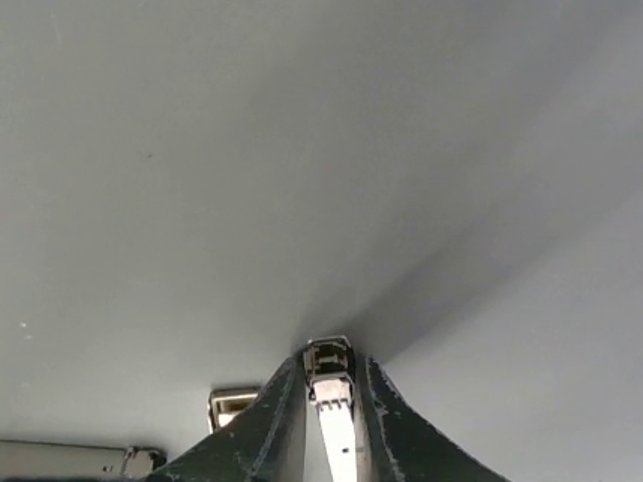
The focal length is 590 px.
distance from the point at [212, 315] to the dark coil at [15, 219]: not in view
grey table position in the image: [540, 150]
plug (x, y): [336, 419]
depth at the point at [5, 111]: 109 millimeters
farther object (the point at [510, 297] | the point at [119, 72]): the point at [510, 297]
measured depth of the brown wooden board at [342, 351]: not visible
